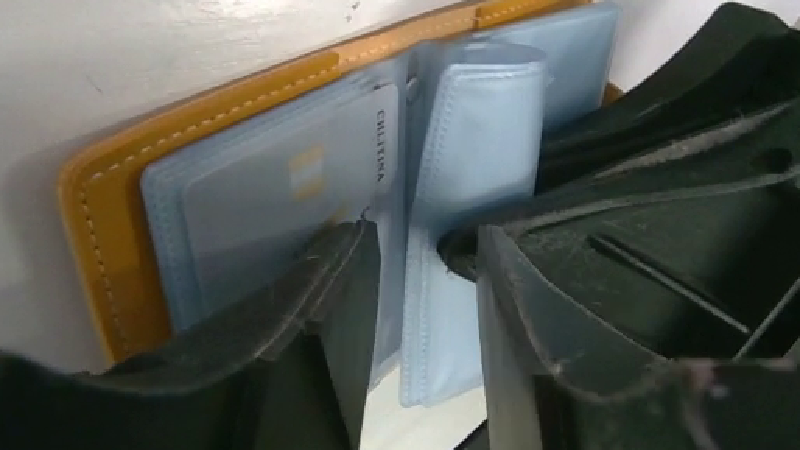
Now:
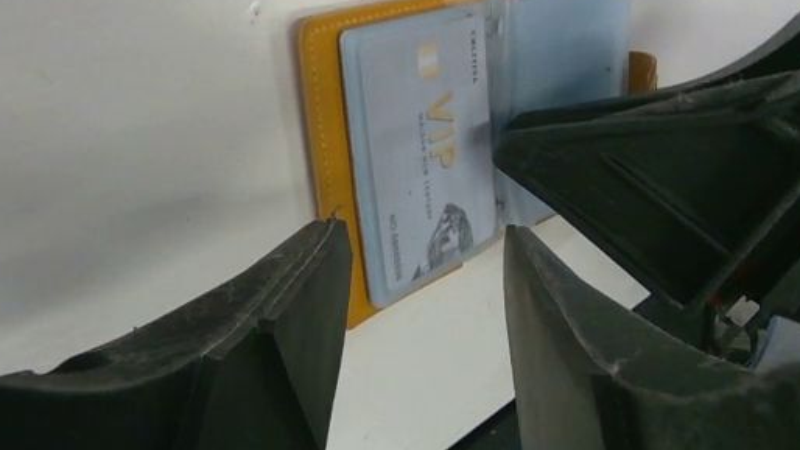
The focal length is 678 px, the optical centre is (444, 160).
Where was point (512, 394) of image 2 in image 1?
[483, 411]
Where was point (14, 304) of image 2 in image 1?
hidden
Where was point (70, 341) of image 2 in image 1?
hidden
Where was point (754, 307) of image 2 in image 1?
out of view
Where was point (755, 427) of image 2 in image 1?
on the gripper
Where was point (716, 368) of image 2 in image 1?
on the gripper
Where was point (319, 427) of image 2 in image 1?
on the gripper
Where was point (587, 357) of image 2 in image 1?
on the gripper
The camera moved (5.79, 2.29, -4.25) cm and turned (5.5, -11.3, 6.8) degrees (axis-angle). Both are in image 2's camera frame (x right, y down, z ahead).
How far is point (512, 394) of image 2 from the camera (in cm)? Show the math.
Same point in image 1: (483, 411)
Lens distortion: small
With the camera's turn undone = (483, 411) rotated by (-5.5, 11.3, -6.8) degrees = (661, 484)
Parallax in x = 661 - 512 = 149 px
Pixels from centre = 661 - 444 = 217 px
Depth = (focal length * move right - pixels from centre * move ahead) / parallax = (678 * 5.79 - 217 * (-4.25)) / 149 = (3925.62 - (-922.25)) / 149 = 4847.87 / 149 = 32.5 cm
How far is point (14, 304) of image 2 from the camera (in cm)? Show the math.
Same point in image 1: hidden, so can't triangulate
Estimated depth ~ 15.7 cm
